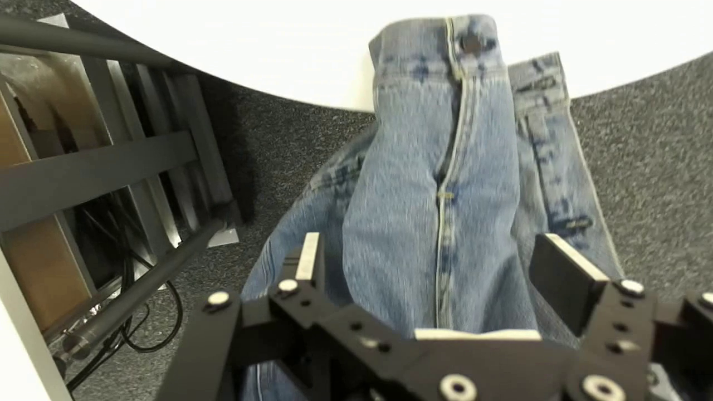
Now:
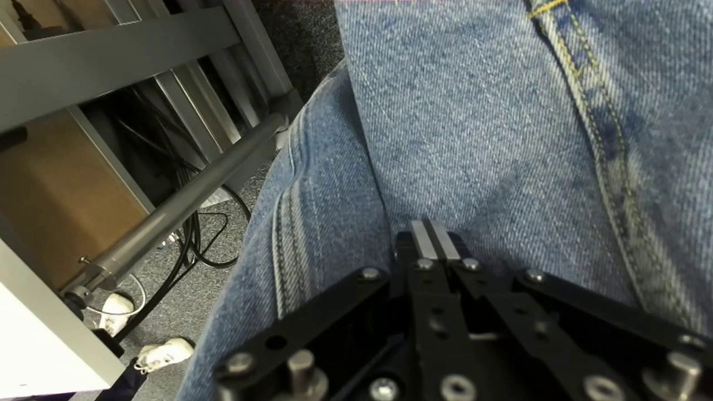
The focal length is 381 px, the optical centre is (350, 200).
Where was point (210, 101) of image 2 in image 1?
[158, 200]
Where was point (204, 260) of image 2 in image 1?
[130, 344]
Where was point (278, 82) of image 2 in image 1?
[222, 193]
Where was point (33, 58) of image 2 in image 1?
[58, 169]
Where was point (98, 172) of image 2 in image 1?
[58, 255]
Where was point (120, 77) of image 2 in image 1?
[111, 184]
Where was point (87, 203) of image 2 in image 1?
[43, 282]
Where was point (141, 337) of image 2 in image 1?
out of view
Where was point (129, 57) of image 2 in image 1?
[119, 169]
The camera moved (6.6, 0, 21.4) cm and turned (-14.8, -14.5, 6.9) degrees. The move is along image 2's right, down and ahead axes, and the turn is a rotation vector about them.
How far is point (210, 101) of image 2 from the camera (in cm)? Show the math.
In image 1: (158, 200)
Lens distortion: small
Corrected for the turn = (158, 200) rotated by (14.8, 14.5, -6.9) degrees = (260, 120)
Shift in x = 260 − 210 = 50 px
Pixels from centre = 260 − 350 = -90 px
Depth = (focal length × move right − pixels from centre × move ahead) ÷ shift = (381 × 6.6 − (-90) × 21.4) ÷ 50 = (2514.6 − (-1926)) ÷ 50 = 4440.6 ÷ 50 = 88.8 cm
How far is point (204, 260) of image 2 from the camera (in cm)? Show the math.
In image 1: (130, 344)
Lens distortion: small
Corrected for the turn = (130, 344) rotated by (14.8, 14.5, -6.9) degrees = (264, 247)
Shift in x = 264 − 204 = 60 px
Pixels from centre = 264 − 350 = -86 px
Depth = (focal length × move right − pixels from centre × move ahead) ÷ shift = (381 × 6.6 − (-86) × 21.4) ÷ 60 = (2514.6 − (-1840.4)) ÷ 60 = 4355 ÷ 60 = 72.6 cm
